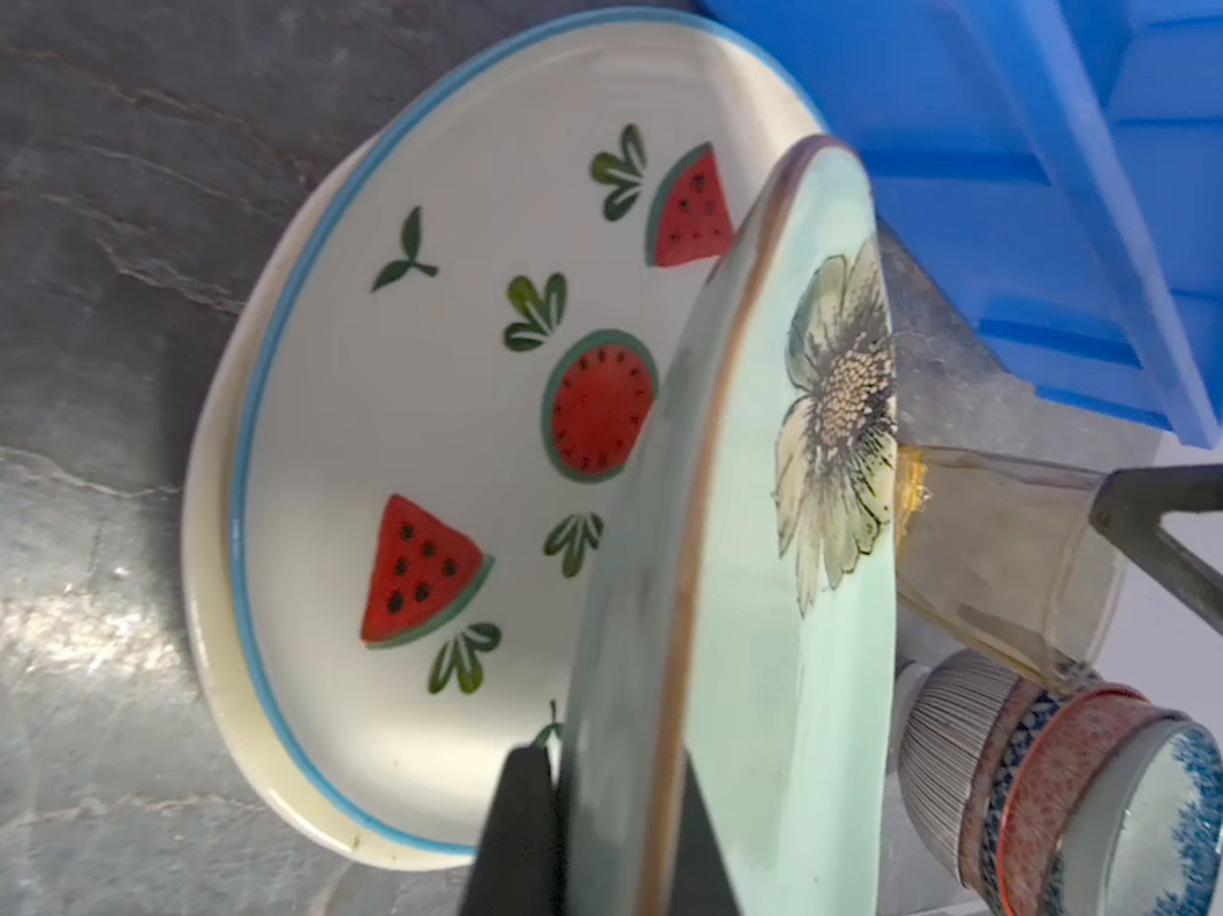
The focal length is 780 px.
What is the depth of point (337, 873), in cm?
21.2
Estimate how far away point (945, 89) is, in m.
0.22
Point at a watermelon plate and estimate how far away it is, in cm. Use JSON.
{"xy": [417, 388], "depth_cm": 18.1}
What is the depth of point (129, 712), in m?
0.17
